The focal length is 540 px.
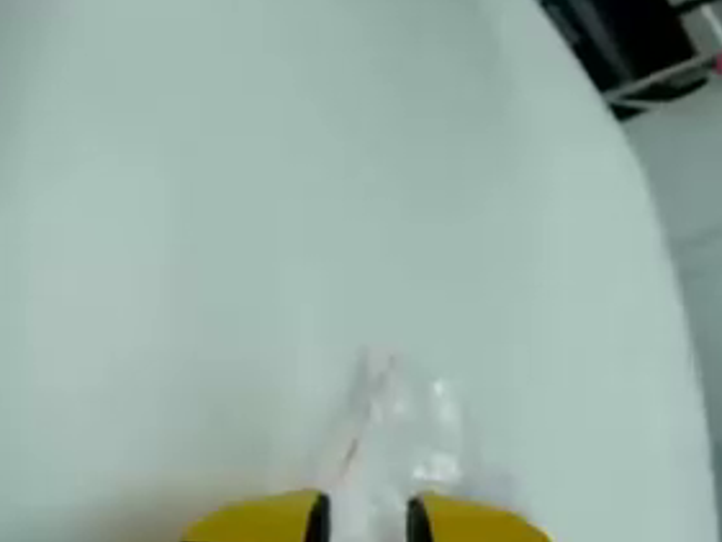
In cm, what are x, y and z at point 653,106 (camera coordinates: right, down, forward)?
(157.4, -86.2, 252.5)

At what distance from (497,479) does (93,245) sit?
18.7 centimetres

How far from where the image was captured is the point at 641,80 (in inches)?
97.20

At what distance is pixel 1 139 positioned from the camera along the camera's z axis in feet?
0.330

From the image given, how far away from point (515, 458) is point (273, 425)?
14.3 centimetres

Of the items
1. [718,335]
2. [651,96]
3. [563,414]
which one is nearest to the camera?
[563,414]

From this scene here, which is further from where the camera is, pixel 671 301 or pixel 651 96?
pixel 651 96

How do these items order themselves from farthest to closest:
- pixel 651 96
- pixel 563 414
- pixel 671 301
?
pixel 651 96
pixel 671 301
pixel 563 414

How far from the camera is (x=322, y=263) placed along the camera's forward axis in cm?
17.5

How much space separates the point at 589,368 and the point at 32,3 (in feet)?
1.239

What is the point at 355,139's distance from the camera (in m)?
0.211

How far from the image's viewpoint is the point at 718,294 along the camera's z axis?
1191mm

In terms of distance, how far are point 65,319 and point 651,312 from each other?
681mm

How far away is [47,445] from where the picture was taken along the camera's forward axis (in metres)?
0.093

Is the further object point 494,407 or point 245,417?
point 494,407

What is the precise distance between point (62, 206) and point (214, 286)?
45mm

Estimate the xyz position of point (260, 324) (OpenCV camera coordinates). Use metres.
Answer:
(-0.027, 0.015, 0.148)

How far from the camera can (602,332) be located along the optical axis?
0.411m

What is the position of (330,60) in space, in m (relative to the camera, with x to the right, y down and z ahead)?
(-0.013, -0.088, 0.215)

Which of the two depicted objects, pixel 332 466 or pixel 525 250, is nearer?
pixel 332 466

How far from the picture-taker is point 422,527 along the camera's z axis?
97 millimetres

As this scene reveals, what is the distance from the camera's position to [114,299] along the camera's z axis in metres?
0.115

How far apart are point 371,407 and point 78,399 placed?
9.6 cm
